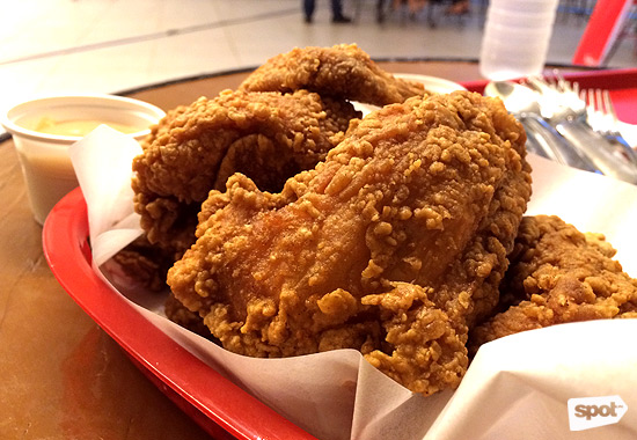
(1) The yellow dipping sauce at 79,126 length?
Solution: 5.0 cm
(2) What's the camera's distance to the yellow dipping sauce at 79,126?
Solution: 44.3 cm
